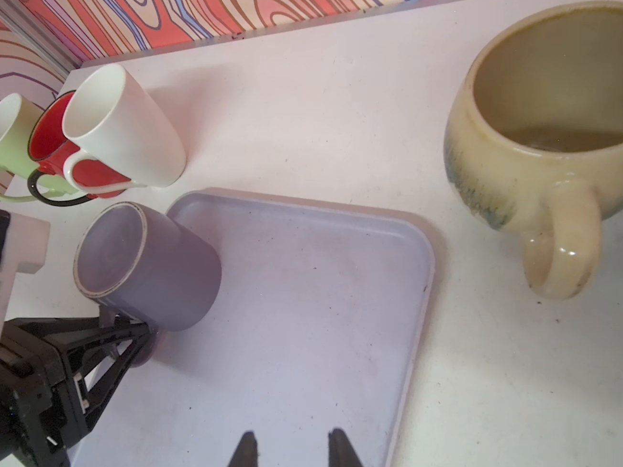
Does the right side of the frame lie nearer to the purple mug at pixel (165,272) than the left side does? no
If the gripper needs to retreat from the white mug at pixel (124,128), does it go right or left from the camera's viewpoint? right
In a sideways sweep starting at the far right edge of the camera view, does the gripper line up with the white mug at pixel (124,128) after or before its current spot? after
